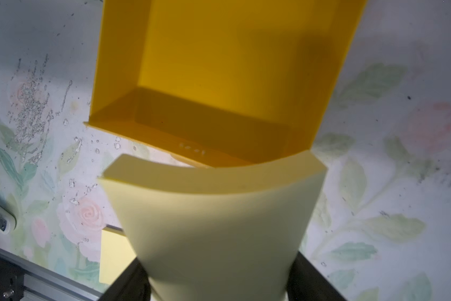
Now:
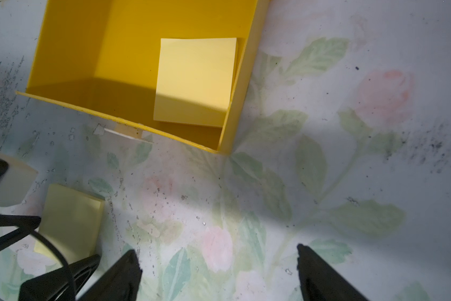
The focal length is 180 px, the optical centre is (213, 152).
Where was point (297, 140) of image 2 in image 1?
[343, 161]
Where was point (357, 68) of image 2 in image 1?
[409, 97]
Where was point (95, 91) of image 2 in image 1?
[138, 100]
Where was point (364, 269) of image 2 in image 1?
[384, 263]
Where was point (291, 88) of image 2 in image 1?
[343, 113]
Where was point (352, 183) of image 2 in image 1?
[386, 200]
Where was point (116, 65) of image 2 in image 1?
[160, 75]
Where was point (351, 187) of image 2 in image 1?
[385, 203]
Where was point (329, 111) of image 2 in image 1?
[376, 138]
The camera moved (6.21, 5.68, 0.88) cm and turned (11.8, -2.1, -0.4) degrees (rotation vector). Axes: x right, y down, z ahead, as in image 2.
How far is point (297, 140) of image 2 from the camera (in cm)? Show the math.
Match in image 1: (343, 161)
Lens distortion: small
Corrected for the turn = (343, 161) rotated by (-11.8, 2.1, 0.4) degrees = (358, 201)
Parallax in x = 358 - 297 = 61 px
Pixels from centre = 358 - 213 = 145 px
Depth = (focal length · move right - pixels from centre · move ahead) / parallax = (180 · 6.21 - 145 · 0.88) / 61 = (1117.8 - 127.6) / 61 = 990.2 / 61 = 16.2 cm
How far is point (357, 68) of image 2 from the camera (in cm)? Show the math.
Match in image 1: (409, 97)
Lens distortion: small, but non-square pixels can throw off triangulation
Depth by eye ≈ 15.7 cm
